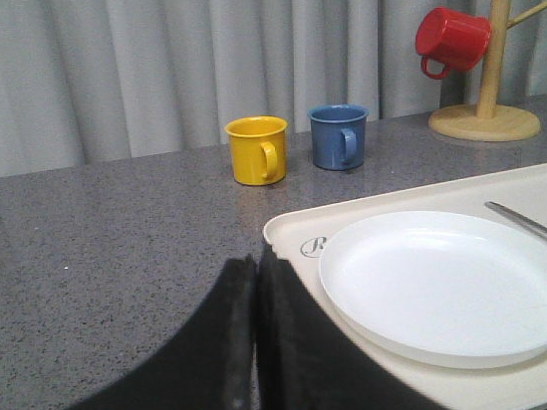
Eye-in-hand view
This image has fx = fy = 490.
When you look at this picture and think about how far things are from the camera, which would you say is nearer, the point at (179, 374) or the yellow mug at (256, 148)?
The point at (179, 374)
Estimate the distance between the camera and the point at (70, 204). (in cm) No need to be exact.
59 cm
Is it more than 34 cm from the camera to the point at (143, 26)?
Yep
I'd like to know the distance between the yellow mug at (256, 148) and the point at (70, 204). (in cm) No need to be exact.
24 cm
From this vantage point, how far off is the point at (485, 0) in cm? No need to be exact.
78 cm
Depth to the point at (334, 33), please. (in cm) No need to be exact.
76 cm
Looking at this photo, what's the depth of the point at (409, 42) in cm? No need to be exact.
79 cm
